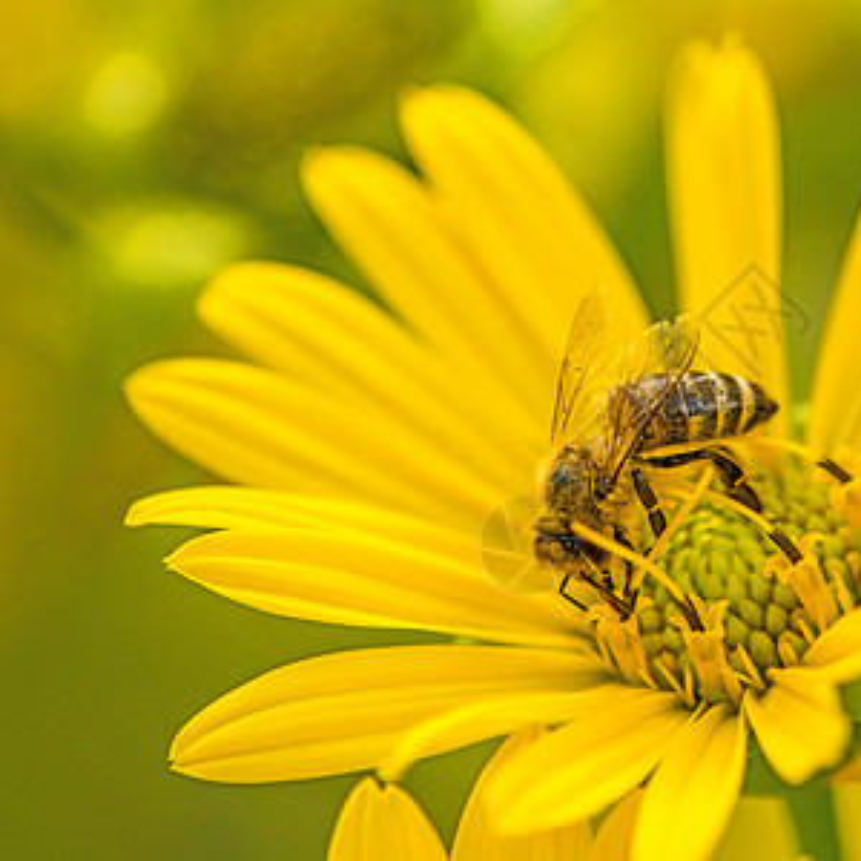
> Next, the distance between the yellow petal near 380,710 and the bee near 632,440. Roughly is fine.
The Euclidean distance from the yellow petal near 380,710 to the bee near 632,440 measures 0.02 meters.
